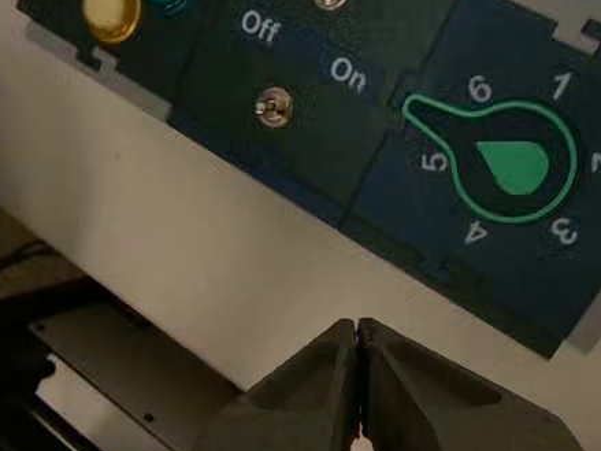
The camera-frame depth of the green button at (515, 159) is 19.8 centimeters.
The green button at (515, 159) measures 1.9 centimeters across.
